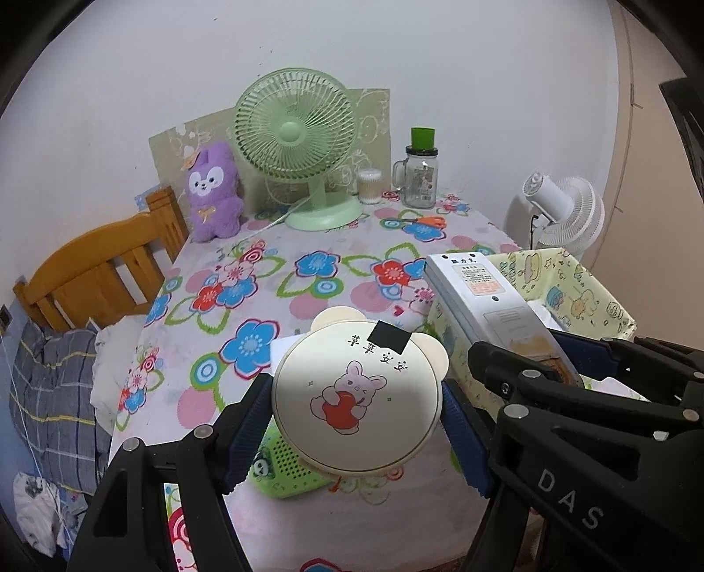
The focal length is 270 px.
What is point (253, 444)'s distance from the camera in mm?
84

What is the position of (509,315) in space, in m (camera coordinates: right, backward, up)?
(0.084, -0.130, -0.004)

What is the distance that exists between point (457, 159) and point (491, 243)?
348 millimetres

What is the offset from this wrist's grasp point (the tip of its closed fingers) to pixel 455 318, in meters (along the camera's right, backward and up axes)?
(0.057, -0.016, 0.028)

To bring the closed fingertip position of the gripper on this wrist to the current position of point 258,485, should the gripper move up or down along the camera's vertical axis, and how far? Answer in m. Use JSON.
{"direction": "down", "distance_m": 0.126}

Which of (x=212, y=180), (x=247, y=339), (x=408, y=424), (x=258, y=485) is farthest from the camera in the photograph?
(x=212, y=180)

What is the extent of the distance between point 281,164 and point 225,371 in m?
0.339

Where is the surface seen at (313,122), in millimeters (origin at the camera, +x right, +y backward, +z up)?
(-65, -349, 288)

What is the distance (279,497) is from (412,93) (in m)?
0.793

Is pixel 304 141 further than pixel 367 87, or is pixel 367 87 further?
pixel 367 87

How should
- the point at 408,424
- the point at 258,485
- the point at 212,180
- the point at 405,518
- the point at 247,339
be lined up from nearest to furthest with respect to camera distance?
1. the point at 408,424
2. the point at 405,518
3. the point at 258,485
4. the point at 247,339
5. the point at 212,180

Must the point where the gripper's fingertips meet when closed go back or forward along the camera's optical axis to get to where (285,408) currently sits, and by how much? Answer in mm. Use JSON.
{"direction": "back", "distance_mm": 26}

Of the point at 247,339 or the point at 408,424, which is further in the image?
the point at 247,339

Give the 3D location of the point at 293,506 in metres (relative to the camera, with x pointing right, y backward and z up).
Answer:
(-0.054, -0.187, -0.175)

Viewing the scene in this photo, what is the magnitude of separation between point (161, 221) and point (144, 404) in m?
0.486

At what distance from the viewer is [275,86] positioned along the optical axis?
11.99 inches

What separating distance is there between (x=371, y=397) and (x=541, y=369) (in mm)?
69

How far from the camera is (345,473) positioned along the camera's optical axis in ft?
0.294

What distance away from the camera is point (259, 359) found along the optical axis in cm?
30.8

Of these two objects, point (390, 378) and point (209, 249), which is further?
point (209, 249)

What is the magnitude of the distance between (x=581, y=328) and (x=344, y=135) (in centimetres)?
45.6

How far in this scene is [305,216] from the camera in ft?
1.770

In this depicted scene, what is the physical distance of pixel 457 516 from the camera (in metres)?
0.169

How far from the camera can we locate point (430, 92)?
1.658 ft

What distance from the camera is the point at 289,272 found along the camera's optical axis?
429 mm

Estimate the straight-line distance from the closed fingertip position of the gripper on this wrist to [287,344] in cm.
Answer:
17.7

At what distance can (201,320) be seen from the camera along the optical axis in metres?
0.363
